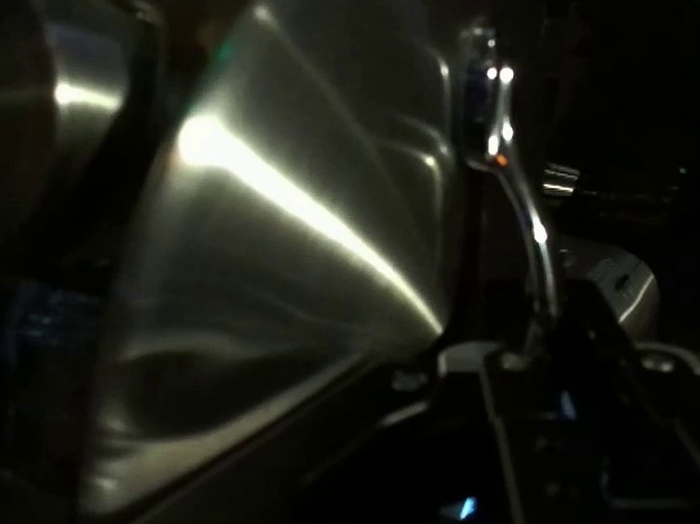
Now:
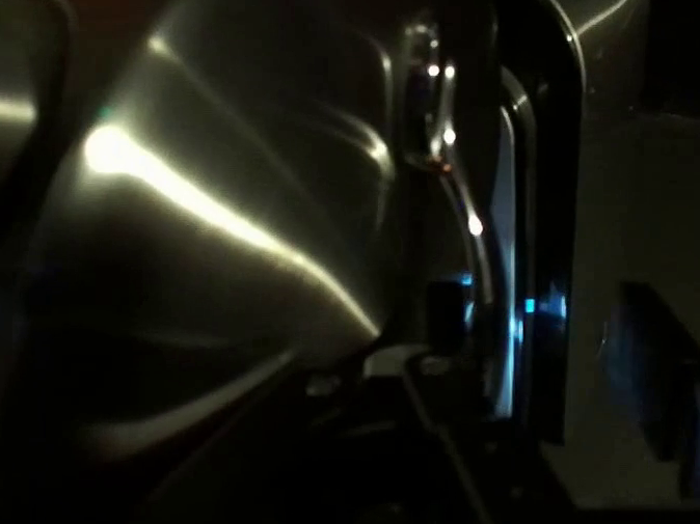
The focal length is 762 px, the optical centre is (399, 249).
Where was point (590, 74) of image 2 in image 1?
hidden
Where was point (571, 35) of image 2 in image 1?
hidden
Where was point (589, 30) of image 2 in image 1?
hidden
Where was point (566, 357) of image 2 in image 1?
out of view
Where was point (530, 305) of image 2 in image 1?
hidden
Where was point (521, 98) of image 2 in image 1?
hidden
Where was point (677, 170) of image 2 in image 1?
hidden
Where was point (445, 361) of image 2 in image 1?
on the gripper
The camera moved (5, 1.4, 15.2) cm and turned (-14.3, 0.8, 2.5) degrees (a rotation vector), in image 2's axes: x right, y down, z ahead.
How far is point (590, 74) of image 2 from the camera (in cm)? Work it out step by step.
In image 1: hidden, so can't triangulate
Estimated depth ≈ 27.3 cm
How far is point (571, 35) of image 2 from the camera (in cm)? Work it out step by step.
In image 1: hidden, so can't triangulate
Estimated depth ≈ 26.5 cm
